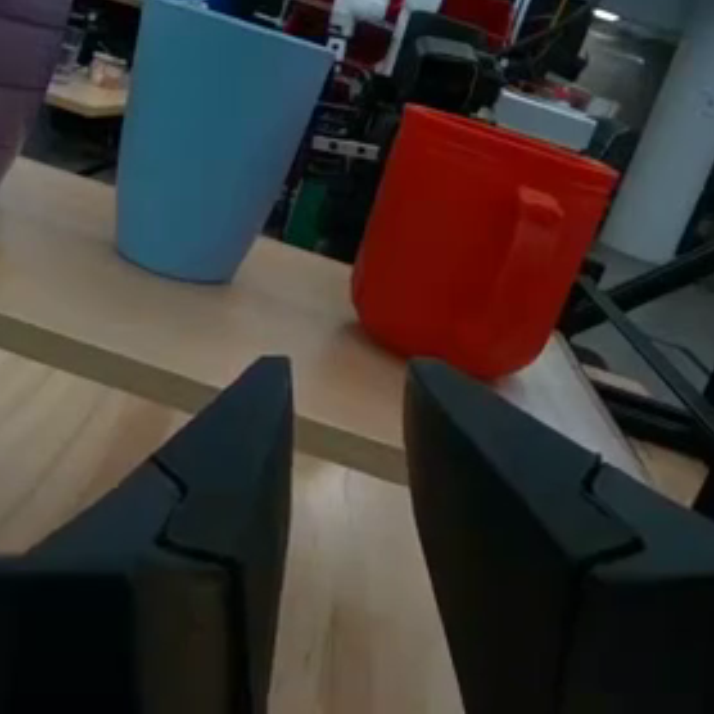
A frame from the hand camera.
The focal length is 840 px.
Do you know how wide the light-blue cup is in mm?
66mm
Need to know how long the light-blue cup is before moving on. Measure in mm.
103mm
